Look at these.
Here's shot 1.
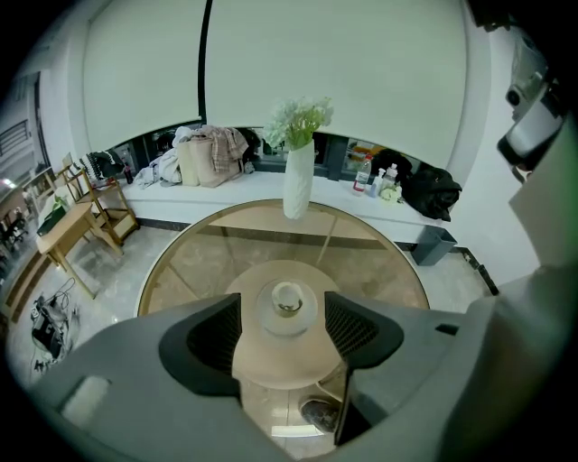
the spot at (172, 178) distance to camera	61.8 cm.
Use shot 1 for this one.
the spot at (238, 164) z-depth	79.0 cm.
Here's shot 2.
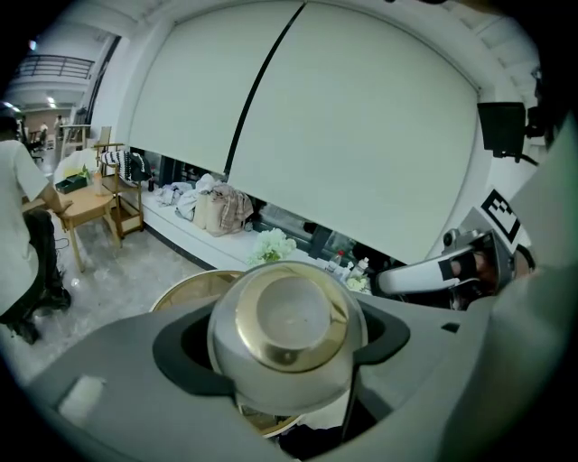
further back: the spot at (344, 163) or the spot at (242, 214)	The spot at (242, 214).
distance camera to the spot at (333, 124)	70.9 cm.
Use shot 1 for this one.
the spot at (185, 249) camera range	31.4 cm.
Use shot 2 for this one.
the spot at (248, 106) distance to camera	73.6 cm.
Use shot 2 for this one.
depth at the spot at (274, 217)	129.0 cm.
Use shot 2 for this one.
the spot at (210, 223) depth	82.4 cm.
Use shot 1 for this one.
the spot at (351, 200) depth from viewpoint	70.7 cm.
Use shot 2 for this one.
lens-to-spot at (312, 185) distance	86.5 cm.
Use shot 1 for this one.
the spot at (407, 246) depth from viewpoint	92.3 cm.
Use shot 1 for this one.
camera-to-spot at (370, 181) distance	91.0 cm.
